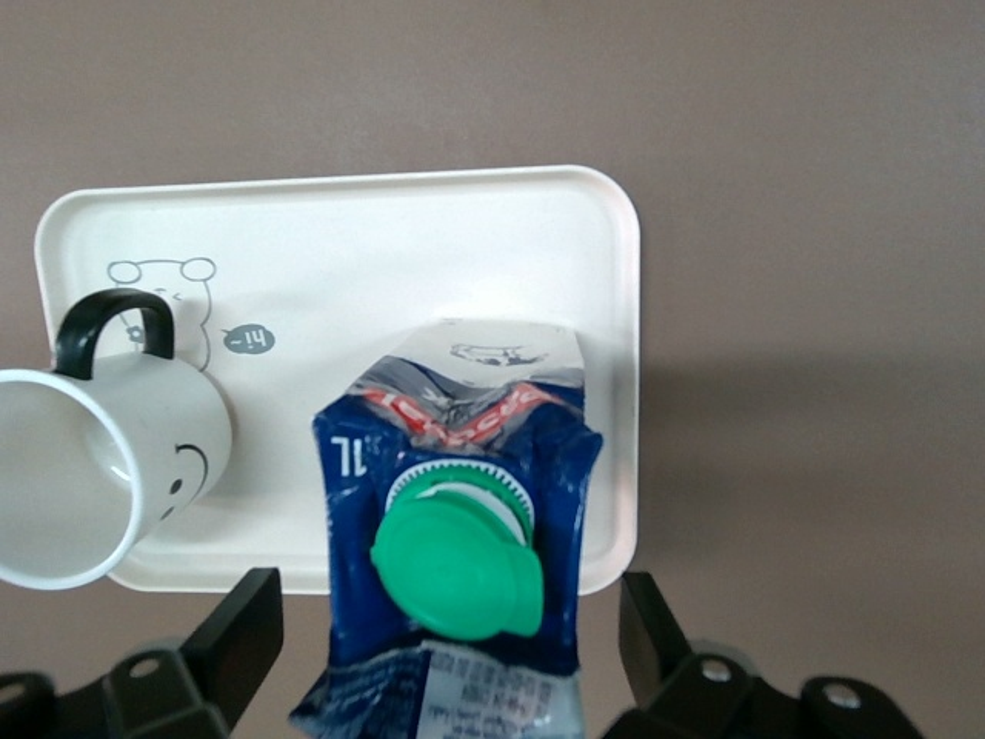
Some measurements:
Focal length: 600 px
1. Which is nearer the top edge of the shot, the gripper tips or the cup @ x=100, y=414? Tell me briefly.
The cup @ x=100, y=414 is closer to the top edge than the gripper tips.
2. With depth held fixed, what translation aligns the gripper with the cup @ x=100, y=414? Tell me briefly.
It needs 14.8 cm left and 3.4 cm up.
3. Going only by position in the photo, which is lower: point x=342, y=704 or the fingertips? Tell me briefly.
In the photo, point x=342, y=704 appears lower than the fingertips.
